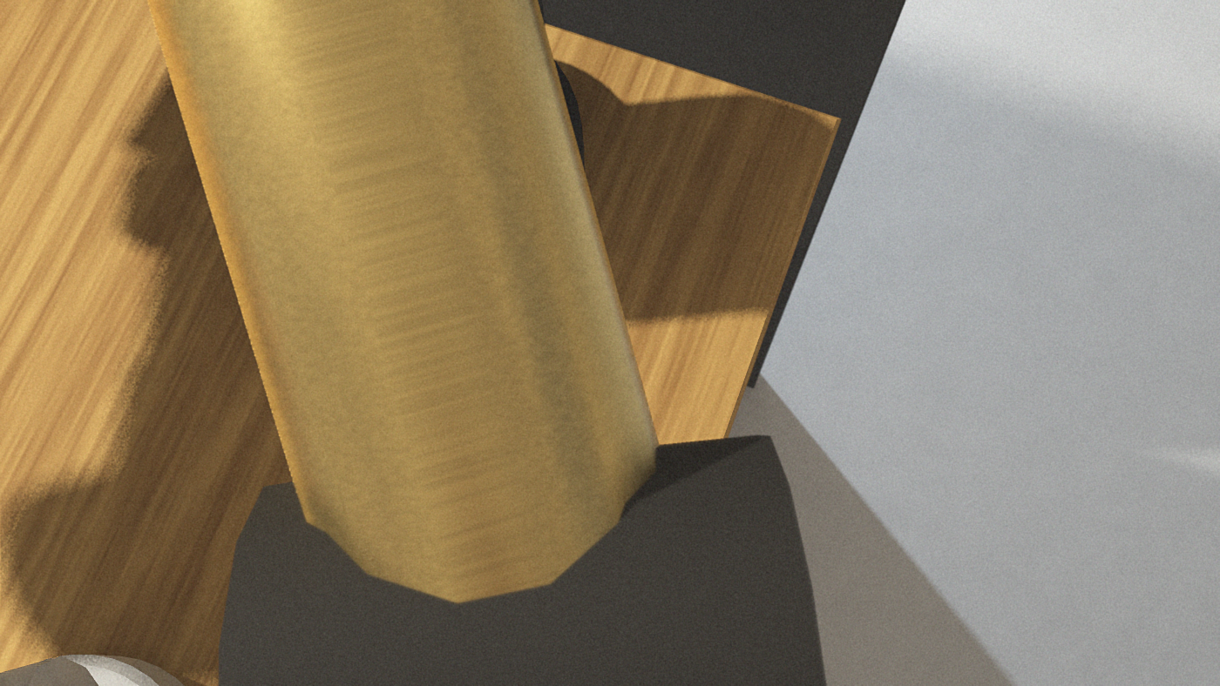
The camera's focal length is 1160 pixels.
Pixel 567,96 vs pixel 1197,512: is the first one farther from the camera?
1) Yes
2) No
2
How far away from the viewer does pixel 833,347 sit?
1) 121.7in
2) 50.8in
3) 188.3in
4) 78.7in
2
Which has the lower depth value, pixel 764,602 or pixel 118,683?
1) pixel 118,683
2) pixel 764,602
2
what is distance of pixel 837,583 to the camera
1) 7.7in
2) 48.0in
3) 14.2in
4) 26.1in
2
